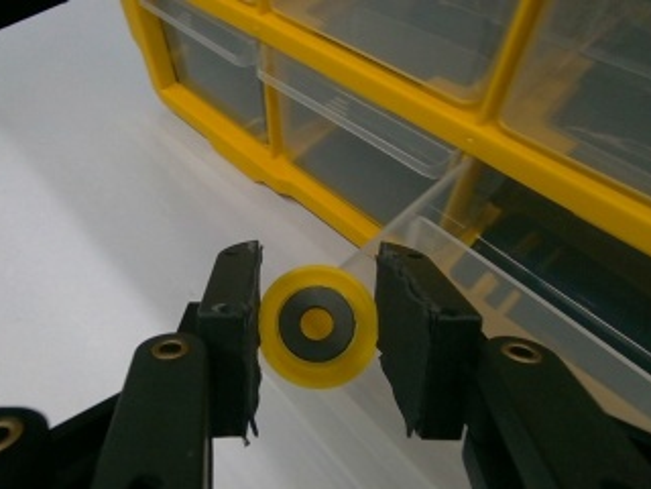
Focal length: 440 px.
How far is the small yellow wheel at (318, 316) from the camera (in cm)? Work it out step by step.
Actual size ≈ 2.4 cm
Endpoints: (318, 265), (318, 388)
Apparent size = 388 - 265 = 123 px
Distance = focal length · actual size / apparent size = 440 · 2.4 / 123 = 8.6 cm
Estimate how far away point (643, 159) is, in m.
0.129
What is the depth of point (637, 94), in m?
0.120
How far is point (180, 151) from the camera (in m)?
0.340
